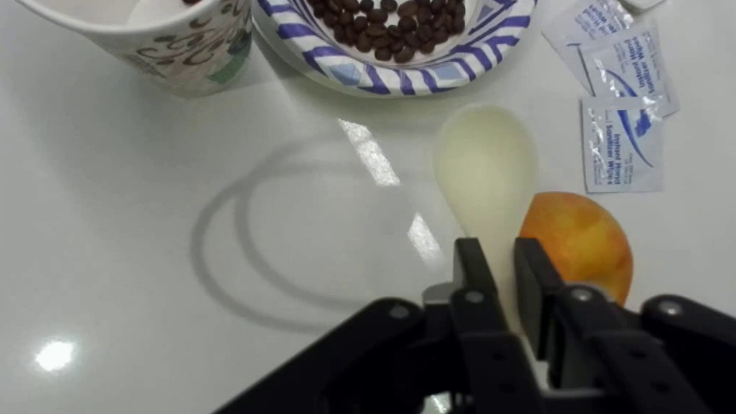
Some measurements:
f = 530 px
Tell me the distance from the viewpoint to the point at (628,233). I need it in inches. 12.0 inches.
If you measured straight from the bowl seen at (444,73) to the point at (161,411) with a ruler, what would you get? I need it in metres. 0.219 metres.
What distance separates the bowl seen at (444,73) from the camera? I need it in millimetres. 262 millimetres.
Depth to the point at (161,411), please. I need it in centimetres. 27.2 centimetres.
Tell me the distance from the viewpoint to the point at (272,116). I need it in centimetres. 28.8 centimetres.
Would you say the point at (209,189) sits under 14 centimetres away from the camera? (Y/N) N.
